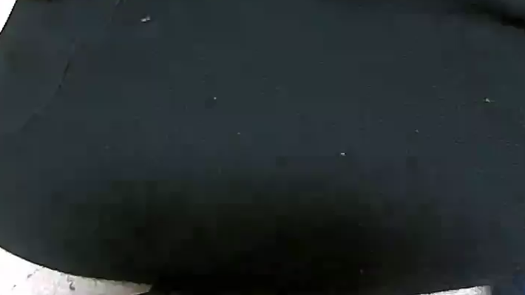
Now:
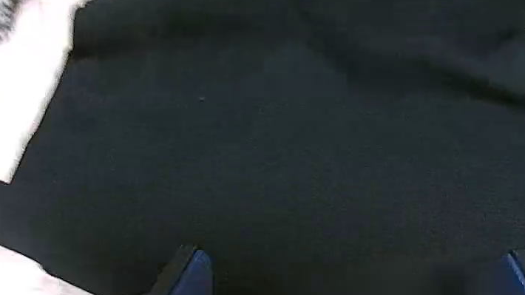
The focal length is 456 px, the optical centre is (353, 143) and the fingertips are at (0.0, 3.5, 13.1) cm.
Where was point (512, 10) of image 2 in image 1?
out of view
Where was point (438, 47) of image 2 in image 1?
out of view
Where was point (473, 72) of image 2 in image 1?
out of view
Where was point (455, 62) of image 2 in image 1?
out of view
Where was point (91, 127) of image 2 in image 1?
[39, 65]
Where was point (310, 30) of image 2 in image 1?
out of view
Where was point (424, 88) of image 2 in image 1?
[429, 11]
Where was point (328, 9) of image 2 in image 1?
out of view
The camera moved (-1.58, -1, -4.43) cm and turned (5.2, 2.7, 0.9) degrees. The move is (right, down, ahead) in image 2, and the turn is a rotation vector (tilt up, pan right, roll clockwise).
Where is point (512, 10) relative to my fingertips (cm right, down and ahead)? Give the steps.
Match in image 1: out of view, so can't triangulate
Depth by eye ~ 25.4 cm
Right of the camera ~ 9.5 cm
Down from the camera ~ -8.0 cm
Offset = (right, down, depth) - fingertips = (9.5, -8.0, 25.4) - (0.0, 3.5, 13.1) = (9.5, -11.5, 12.3) cm
Between the fingers? no
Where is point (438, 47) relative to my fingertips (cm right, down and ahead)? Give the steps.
Match in image 1: out of view, so can't triangulate
Depth by eye ~ 22.9 cm
Right of the camera ~ 4.4 cm
Down from the camera ~ -5.0 cm
Offset = (right, down, depth) - fingertips = (4.4, -5.0, 22.9) - (0.0, 3.5, 13.1) = (4.4, -8.5, 9.8) cm
Between the fingers? no
